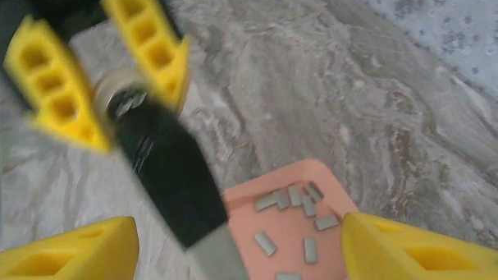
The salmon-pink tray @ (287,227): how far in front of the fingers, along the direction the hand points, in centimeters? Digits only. 21.0
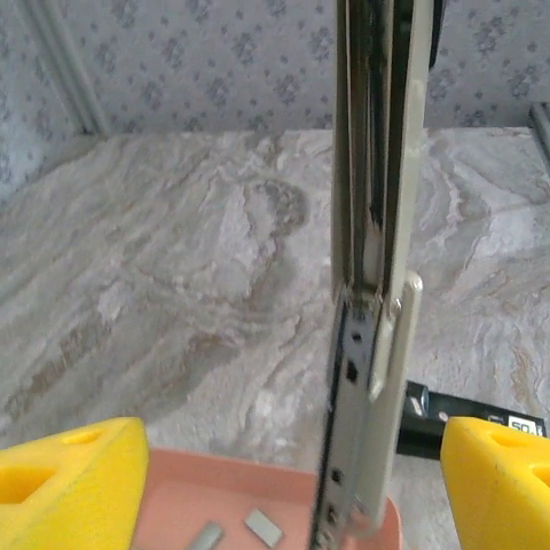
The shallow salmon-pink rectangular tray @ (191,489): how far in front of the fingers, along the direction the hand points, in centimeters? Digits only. 15.4
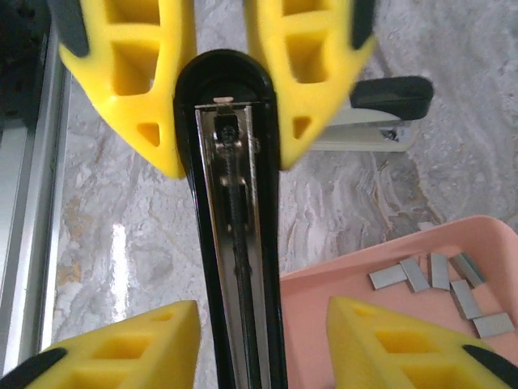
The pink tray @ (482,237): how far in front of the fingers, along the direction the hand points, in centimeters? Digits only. 11.8
